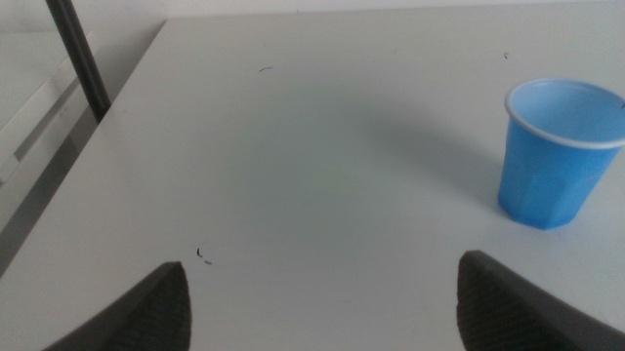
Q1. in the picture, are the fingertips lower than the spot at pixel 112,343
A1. no

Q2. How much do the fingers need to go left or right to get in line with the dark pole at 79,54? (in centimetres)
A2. left: 20.9 cm

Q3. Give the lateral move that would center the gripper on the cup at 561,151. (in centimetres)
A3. right: 13.0 cm

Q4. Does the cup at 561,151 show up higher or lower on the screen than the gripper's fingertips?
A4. higher

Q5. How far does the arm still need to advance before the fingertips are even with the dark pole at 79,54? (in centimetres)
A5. about 30.9 cm

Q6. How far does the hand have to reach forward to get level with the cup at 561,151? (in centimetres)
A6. about 12.7 cm

